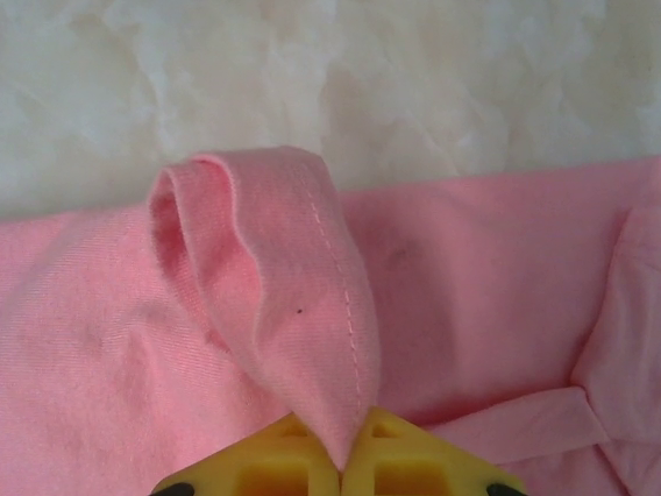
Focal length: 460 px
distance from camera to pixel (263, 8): 15.6cm
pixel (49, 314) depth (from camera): 13.1cm
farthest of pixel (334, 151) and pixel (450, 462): pixel (334, 151)
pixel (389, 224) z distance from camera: 16.5cm
